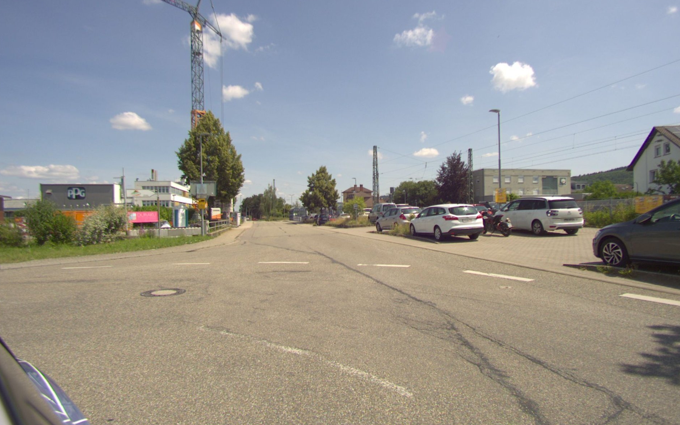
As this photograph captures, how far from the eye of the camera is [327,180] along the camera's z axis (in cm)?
6306

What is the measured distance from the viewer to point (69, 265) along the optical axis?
1200 cm

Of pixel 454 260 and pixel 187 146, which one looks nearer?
pixel 454 260

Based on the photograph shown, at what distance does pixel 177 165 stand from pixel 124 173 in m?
14.5

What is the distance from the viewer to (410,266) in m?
9.45

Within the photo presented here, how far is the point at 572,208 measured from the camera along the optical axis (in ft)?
49.3

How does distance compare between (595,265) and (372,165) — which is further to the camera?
(372,165)

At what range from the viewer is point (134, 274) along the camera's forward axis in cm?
912

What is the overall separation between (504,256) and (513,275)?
2659 mm

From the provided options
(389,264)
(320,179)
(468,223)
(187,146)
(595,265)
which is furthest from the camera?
(320,179)

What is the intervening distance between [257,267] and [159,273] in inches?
98.1

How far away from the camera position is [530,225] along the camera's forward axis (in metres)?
16.1

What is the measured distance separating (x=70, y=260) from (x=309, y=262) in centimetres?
930

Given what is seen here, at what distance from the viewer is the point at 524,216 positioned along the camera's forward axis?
1651 centimetres

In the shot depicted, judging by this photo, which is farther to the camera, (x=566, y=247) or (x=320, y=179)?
(x=320, y=179)

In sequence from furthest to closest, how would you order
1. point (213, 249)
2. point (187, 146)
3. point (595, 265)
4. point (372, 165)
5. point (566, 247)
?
point (372, 165) → point (187, 146) → point (213, 249) → point (566, 247) → point (595, 265)

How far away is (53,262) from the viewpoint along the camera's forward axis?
40.7 ft

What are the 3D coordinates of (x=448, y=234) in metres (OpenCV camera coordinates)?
(4.26, 0.83, 14.19)

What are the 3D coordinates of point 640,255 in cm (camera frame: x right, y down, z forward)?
(578, 81, 699)

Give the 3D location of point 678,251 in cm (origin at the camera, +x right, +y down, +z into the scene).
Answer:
(585, 65, 629)

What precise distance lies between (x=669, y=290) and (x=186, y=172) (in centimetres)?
3408

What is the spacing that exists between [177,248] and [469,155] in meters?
50.1

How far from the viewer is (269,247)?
56.3 ft
